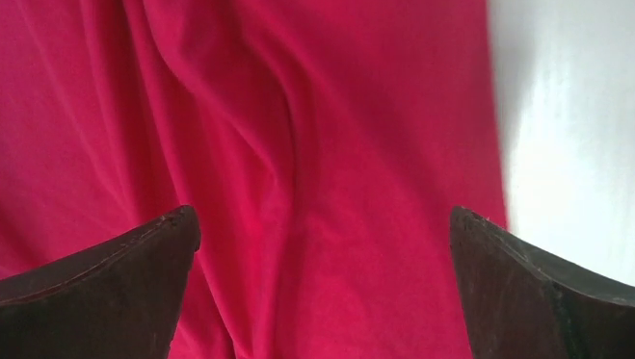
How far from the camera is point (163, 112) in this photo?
0.23m

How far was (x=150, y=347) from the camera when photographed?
116mm

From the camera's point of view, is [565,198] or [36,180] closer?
[565,198]

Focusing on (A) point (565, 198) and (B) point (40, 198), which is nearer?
(A) point (565, 198)

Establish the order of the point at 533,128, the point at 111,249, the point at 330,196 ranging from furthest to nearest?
the point at 330,196 → the point at 533,128 → the point at 111,249

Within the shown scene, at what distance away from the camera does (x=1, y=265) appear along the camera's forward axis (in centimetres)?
33.3

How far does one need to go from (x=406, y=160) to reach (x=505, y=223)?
0.191 ft

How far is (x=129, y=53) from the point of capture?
0.23 metres

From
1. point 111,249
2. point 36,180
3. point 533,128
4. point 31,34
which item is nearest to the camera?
point 111,249

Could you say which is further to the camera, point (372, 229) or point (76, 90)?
point (76, 90)

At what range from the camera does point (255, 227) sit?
9.73 inches

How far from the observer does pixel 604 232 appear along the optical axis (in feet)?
0.61

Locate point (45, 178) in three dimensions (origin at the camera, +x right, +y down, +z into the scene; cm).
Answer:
(-18.4, -0.1, 28.6)

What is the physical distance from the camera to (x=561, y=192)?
0.614 ft

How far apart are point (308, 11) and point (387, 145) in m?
0.07

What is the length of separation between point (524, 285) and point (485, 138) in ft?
0.39

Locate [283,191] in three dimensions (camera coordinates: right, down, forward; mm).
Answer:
(-18, 6, 228)

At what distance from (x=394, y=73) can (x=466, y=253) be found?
99 millimetres

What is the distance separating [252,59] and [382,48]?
2.54 inches

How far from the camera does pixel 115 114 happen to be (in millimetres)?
242

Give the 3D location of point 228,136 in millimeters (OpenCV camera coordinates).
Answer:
(-49, -24, 231)

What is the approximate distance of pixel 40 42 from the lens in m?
0.25

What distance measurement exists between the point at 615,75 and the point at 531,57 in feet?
0.11
